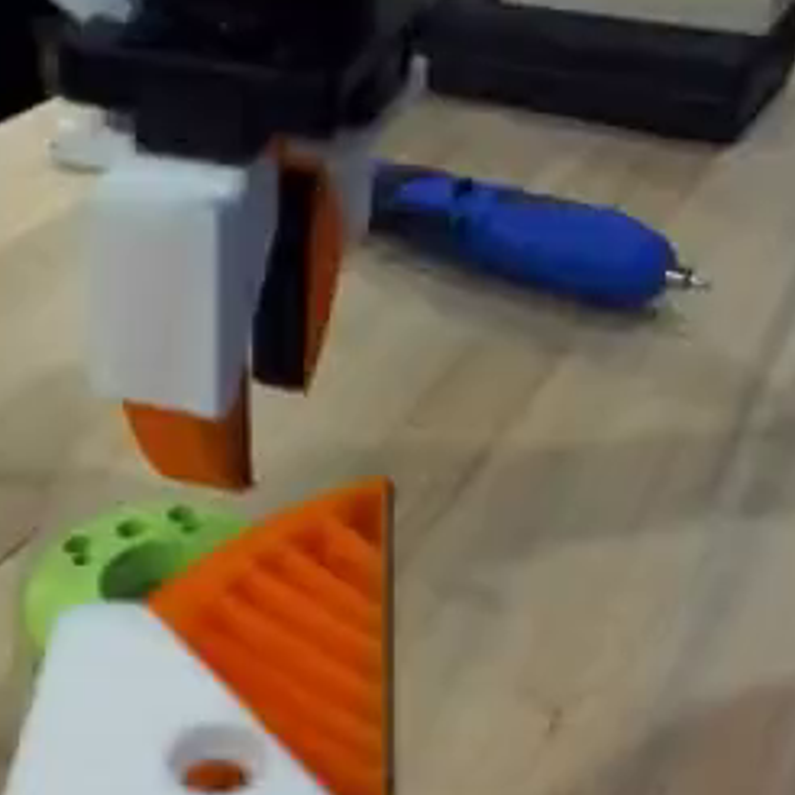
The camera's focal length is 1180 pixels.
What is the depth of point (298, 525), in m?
0.174
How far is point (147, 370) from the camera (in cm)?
29.3
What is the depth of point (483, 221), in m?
0.604
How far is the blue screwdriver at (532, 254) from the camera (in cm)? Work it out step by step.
Physical size ~ 4.5 cm
Edge pixels: (525, 287), (545, 199)
Size in the image = sqrt((545 - 525)**2 + (287 - 199)**2) = 90 px
Distance from the camera = focal length * physical size / size in the image = 1180 * 4.5 / 90 = 59.0 cm
